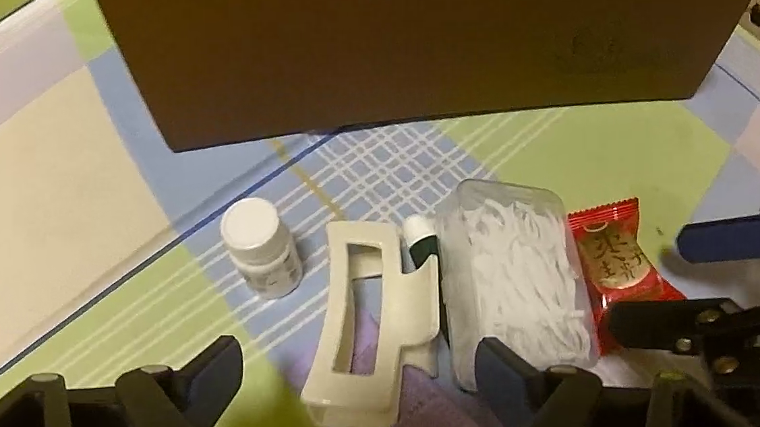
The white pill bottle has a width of three centimetres.
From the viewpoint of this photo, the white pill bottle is nineteen centimetres away.
